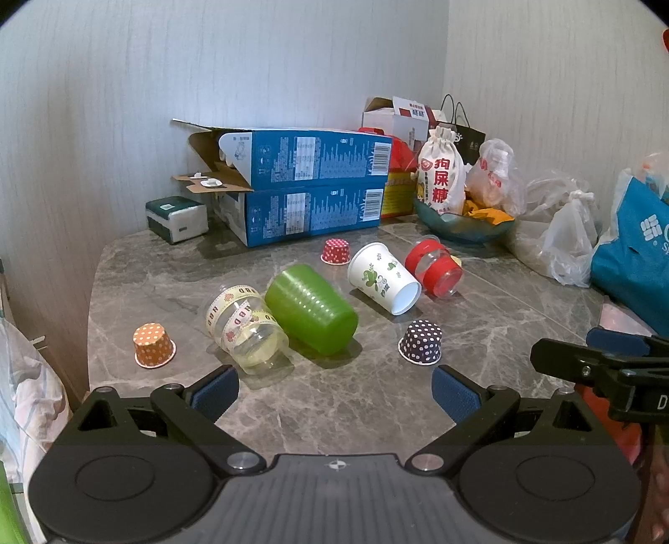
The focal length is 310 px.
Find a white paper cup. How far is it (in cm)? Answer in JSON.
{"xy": [375, 270], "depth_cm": 38.7}
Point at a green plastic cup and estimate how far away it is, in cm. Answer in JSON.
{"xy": [305, 304], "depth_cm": 31.0}
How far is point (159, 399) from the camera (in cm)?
8.3
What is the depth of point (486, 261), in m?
0.584
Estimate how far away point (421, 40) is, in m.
0.793
